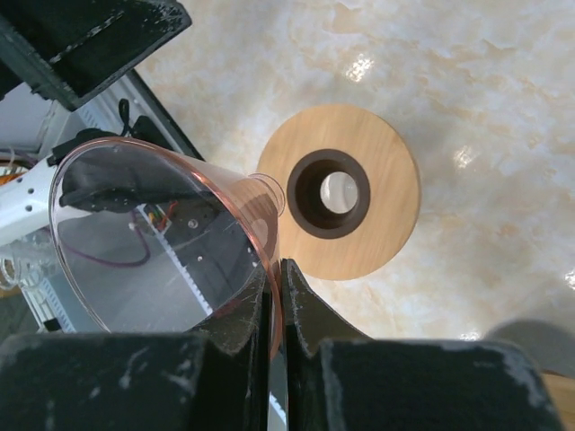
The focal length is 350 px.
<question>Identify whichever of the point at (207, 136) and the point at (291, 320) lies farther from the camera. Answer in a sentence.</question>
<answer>The point at (207, 136) is farther.</answer>
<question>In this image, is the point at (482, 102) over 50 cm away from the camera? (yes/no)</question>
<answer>No.</answer>
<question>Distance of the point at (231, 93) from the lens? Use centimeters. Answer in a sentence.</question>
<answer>I'd say 44.8 cm.</answer>
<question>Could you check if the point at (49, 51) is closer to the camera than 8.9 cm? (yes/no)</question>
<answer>No.</answer>
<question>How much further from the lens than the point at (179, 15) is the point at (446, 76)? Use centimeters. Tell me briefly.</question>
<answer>Roughly 12.3 cm farther from the camera.</answer>
